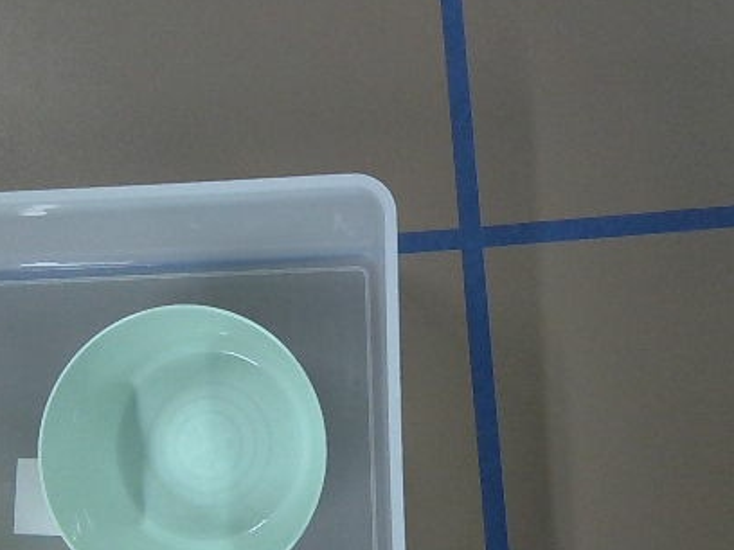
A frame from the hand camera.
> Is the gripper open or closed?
The gripper isn't visible
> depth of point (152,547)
14.4 in
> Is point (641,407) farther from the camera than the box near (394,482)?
Yes
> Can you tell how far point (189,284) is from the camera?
15.4 in
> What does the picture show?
A pale green bowl sits in a translucent plastic bin on a brownish surface marked with crossing blue tape.
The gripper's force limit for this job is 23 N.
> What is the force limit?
The force limit is 23 N.
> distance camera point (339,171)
15.6 in
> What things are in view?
Green bowl, translucent bin, blue tape, small white patch
